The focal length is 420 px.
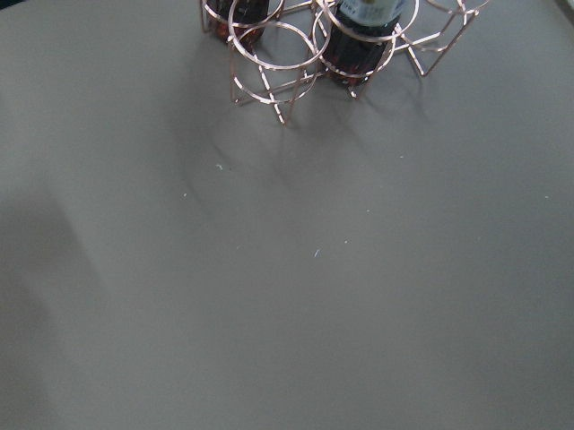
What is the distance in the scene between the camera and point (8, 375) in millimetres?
383

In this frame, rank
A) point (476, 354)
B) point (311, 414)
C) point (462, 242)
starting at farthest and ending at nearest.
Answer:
point (462, 242) → point (476, 354) → point (311, 414)

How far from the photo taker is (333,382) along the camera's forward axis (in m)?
0.415

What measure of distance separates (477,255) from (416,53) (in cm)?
26.5

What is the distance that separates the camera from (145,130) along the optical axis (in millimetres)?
462

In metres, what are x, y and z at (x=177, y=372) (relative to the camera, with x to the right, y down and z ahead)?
(-0.106, 0.148, 0.399)

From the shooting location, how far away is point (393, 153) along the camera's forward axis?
49.2cm

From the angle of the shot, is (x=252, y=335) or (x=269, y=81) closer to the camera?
(x=252, y=335)

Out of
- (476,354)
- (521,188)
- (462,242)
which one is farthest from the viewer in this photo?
(521,188)

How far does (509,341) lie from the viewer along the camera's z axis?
45.1 centimetres

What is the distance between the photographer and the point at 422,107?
1.687 ft

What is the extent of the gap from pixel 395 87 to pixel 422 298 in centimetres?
25.8

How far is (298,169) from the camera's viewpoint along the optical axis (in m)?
0.472

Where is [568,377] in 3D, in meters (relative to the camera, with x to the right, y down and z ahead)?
(0.304, 0.174, 0.448)

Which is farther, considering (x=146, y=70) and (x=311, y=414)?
(x=146, y=70)

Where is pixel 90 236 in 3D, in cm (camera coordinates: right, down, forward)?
(-20.1, 2.0, 42.4)

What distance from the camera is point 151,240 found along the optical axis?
0.429 metres

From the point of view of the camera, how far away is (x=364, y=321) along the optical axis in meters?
0.434

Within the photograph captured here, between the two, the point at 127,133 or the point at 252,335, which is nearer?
the point at 252,335

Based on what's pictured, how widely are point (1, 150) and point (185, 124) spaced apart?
192mm

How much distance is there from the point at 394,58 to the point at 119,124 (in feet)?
1.115

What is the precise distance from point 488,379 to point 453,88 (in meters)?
0.346

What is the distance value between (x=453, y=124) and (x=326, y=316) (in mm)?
285
